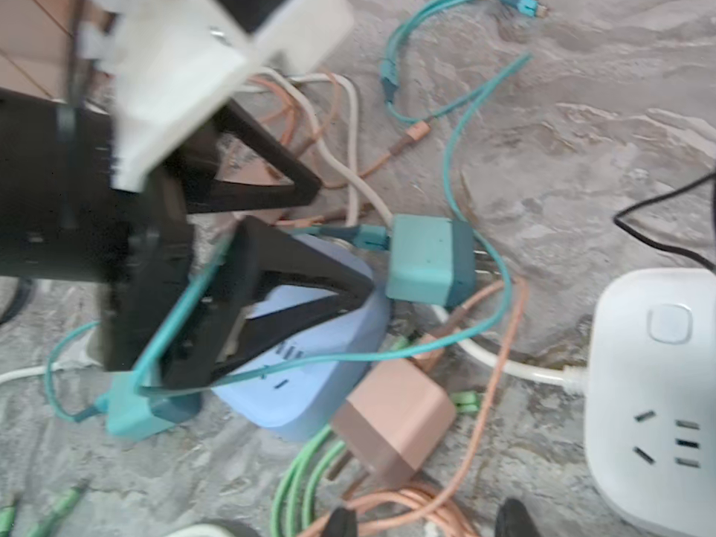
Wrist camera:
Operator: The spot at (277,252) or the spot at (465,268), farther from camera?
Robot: The spot at (465,268).
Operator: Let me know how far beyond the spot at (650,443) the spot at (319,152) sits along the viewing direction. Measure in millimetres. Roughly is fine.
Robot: 213 millimetres.
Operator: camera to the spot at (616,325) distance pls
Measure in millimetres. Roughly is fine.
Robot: 202 millimetres.
